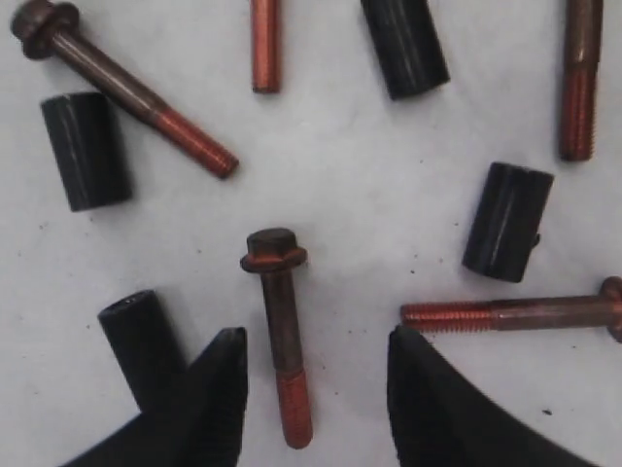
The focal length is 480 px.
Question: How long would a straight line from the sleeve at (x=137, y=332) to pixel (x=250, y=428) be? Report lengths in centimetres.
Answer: 6.5 centimetres

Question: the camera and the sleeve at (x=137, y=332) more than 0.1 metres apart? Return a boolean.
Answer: True

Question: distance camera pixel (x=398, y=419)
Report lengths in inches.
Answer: 3.6 inches

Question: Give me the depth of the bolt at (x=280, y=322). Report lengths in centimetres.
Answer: 14.9 centimetres

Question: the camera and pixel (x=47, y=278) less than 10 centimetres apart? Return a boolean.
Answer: False

